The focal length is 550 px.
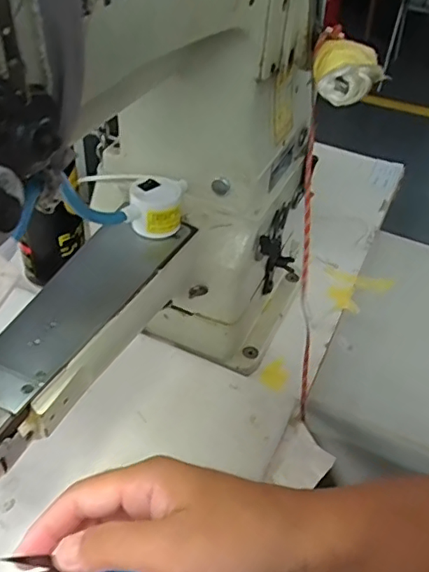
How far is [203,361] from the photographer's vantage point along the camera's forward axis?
0.49 meters

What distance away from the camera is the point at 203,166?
417mm

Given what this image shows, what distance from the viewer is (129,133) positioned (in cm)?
43.1

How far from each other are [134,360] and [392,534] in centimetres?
27.5

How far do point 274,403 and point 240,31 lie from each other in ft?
0.94

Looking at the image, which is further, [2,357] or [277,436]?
[277,436]

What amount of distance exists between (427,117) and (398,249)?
1.99 meters

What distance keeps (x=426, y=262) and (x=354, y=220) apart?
30.6cm

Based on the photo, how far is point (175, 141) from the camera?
41.5cm

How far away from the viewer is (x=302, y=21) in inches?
14.51

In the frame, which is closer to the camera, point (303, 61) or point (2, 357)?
point (2, 357)

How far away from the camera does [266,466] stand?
435 mm

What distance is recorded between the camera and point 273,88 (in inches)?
15.69

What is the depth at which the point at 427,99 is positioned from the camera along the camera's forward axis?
2537 mm

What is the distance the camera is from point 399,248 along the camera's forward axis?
0.96 meters

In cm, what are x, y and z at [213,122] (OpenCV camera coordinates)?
(0.0, -11.3, 38.5)

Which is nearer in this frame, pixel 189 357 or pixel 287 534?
pixel 287 534

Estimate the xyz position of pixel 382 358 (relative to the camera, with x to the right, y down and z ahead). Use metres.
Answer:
(0.255, 0.110, 0.824)

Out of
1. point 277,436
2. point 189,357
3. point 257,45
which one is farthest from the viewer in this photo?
point 189,357

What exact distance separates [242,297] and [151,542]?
24.3 cm

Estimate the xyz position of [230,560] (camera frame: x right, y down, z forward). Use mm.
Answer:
(8, 130, 256)

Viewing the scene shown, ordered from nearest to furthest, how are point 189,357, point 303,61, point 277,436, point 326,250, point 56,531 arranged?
point 56,531 < point 303,61 < point 277,436 < point 189,357 < point 326,250

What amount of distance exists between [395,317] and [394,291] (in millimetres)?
51
